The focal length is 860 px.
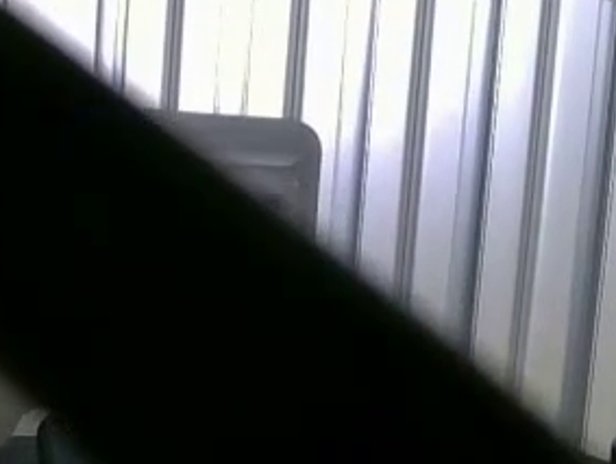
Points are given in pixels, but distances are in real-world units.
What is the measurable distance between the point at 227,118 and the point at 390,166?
2.20 inches

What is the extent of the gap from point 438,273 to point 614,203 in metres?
0.06

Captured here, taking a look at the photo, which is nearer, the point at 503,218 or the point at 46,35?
the point at 46,35

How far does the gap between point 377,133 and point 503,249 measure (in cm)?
5.7

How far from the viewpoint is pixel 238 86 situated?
27.4 cm

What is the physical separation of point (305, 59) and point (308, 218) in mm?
51

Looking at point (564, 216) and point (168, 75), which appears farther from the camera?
point (564, 216)

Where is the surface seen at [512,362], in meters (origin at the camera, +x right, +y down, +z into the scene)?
(0.067, 0.043, 0.301)

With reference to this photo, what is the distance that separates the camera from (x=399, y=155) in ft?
0.93

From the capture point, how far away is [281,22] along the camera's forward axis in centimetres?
27.2

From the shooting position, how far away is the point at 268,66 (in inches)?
10.78

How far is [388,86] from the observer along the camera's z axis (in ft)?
0.92

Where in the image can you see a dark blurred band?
(64,234)

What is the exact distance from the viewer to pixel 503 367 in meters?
0.30

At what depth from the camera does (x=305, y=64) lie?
27.5 centimetres

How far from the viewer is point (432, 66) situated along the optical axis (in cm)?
27.9

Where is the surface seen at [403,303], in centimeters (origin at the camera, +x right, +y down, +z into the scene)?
(3.1, 2.3, 29.1)
